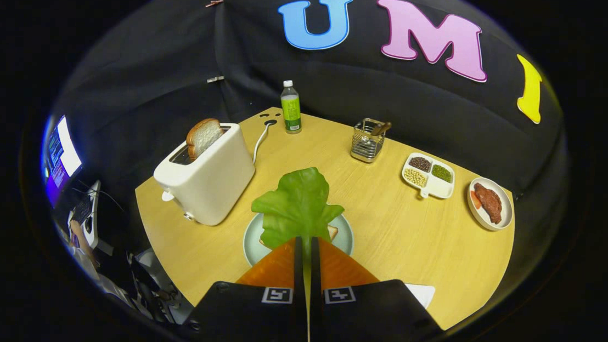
Operator: camera to the pale round plate at <252, 235> distance pls
Measure in centimeters. No need to be exact.
Robot: approx. 31 cm
Operator: Please determine whether pixel <343, 118> is closer to the camera than the leafy greens at <296, 206>. Answer yes or no.
Robot: no
Operator: how far is the leafy greens at <296, 206> from the white toaster at <207, 178> in real life
Measure in centimeters. No need to be exact.
Robot: approx. 20 cm
Operator: How far off is pixel <161, 117> from whoever took this picture? Measure in centimeters. No need to be exact.
Robot: approx. 69 cm
